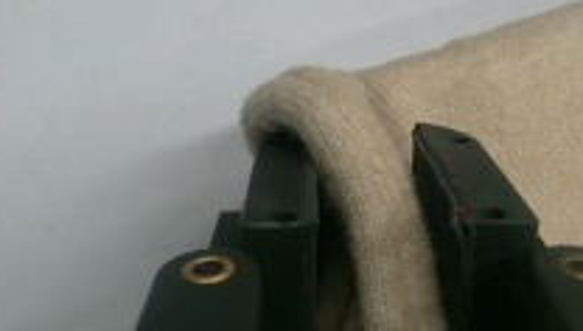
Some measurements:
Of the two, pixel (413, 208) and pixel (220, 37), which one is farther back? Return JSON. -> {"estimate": "pixel (220, 37)"}
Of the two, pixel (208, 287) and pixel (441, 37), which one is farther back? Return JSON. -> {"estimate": "pixel (441, 37)"}
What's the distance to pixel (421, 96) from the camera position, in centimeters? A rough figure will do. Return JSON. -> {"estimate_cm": 12}
